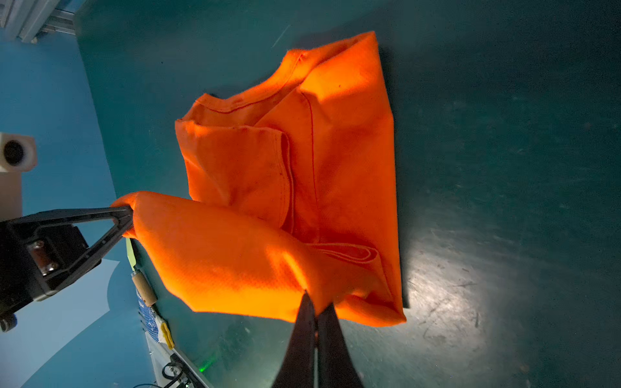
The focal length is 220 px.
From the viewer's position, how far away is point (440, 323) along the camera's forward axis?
0.16 metres

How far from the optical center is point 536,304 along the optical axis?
5.04 inches

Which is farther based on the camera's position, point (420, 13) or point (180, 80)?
point (180, 80)

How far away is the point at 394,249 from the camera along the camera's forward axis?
0.16 metres

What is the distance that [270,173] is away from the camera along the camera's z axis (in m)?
0.20

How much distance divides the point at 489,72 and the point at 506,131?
0.104 feet

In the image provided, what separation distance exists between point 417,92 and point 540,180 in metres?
0.08

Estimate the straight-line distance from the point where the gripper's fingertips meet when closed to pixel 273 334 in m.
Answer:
0.24

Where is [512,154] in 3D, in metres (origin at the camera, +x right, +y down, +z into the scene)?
(0.111, -0.014, 0.119)

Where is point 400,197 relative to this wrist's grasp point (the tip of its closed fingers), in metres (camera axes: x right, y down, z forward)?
(0.066, -0.040, 0.064)

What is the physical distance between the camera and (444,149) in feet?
0.45

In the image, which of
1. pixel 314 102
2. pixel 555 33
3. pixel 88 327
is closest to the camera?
pixel 555 33

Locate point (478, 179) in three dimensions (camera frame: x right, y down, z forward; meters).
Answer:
(0.100, -0.001, 0.130)

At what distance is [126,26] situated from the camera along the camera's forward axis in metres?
0.33

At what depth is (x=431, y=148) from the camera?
14.0 centimetres

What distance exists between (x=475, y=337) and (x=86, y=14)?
712mm

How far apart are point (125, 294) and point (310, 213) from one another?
2.520ft

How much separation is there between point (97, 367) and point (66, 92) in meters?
0.70

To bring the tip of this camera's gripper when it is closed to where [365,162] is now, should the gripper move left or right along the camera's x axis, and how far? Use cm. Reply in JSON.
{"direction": "right", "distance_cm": 4.1}

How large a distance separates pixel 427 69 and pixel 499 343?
6.79 inches

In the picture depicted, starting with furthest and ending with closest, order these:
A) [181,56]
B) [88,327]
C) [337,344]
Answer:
[88,327] > [181,56] > [337,344]

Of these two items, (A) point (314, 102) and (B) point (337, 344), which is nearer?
(B) point (337, 344)

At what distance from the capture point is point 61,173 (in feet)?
1.61

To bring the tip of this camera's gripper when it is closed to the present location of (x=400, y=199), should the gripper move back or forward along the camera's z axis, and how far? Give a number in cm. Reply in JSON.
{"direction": "forward", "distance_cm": 6.4}

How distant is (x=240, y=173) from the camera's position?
8.47 inches

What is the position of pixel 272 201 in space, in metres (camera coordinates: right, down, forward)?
(-0.036, 0.016, 0.200)

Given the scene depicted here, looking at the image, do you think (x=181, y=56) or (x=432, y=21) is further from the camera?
(x=181, y=56)
